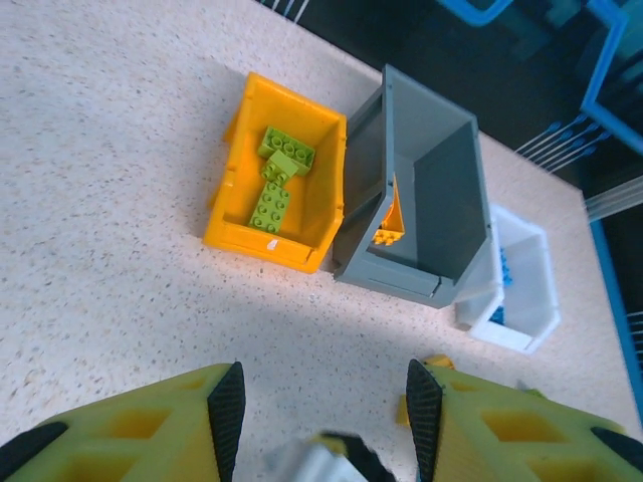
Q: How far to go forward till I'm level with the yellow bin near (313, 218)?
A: roughly 322 mm
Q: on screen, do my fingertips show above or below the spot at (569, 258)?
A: below
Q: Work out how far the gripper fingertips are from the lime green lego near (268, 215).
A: roughly 332 mm
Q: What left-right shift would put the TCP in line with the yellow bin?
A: left by 15 mm
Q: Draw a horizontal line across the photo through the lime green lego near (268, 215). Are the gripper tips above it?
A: no
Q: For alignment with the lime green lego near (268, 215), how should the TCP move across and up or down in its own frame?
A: left by 63 mm, down by 92 mm
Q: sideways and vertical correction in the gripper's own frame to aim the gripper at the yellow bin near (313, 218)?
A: left by 15 mm, down by 99 mm
